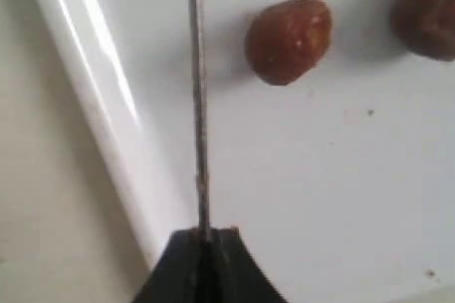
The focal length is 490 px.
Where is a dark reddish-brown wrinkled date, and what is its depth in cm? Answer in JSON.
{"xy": [289, 35], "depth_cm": 13.6}
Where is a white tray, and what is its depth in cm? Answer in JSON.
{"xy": [361, 209], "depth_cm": 18.3}
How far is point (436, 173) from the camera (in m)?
0.18
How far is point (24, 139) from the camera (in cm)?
17.2
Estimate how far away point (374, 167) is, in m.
0.18
